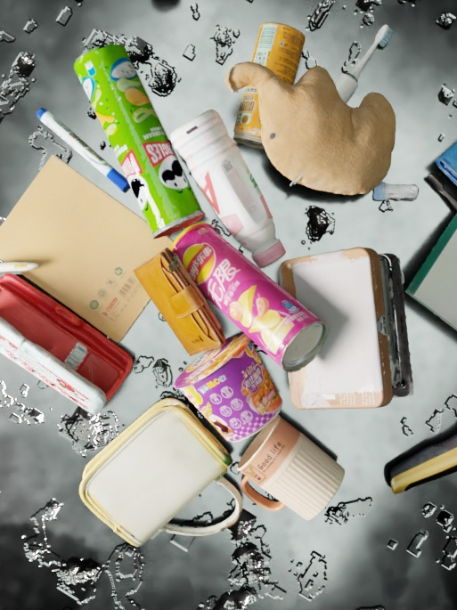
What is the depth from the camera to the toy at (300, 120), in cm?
96.0
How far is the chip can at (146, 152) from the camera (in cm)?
99.8
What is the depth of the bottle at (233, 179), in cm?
99.5
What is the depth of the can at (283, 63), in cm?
100.1
